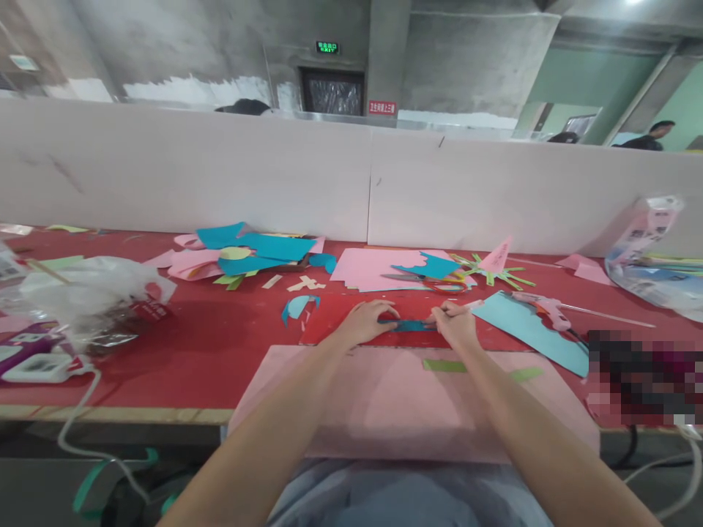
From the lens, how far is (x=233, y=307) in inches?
19.33

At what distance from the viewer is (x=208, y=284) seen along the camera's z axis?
558 millimetres

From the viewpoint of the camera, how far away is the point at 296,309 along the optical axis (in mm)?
475

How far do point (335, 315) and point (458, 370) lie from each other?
243mm

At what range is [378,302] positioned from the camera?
0.433m

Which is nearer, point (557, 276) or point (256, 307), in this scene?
point (256, 307)

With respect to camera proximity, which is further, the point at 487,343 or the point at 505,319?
the point at 505,319

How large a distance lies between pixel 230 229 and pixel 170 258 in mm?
192

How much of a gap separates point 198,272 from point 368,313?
419 mm

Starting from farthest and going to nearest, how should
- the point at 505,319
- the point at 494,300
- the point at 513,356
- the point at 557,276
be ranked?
the point at 557,276 > the point at 494,300 > the point at 505,319 > the point at 513,356

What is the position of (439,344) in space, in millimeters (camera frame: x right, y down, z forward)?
(150, 184, 377)

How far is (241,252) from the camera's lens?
63.8 centimetres

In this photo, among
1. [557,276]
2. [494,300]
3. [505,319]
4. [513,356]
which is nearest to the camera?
[513,356]

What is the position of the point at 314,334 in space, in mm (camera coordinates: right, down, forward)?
(-62, 163, 413)

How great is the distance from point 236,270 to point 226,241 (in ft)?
0.597

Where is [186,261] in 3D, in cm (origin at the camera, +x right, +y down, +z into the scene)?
(-37.6, -0.6, 60.0)

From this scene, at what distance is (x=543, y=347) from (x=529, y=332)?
4.1 cm

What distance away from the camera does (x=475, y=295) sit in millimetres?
500

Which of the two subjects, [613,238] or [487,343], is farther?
[613,238]

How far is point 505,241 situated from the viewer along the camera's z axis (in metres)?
0.548

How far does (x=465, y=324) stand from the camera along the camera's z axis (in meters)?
0.347

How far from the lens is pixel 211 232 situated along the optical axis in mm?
713

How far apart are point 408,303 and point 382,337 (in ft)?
0.385
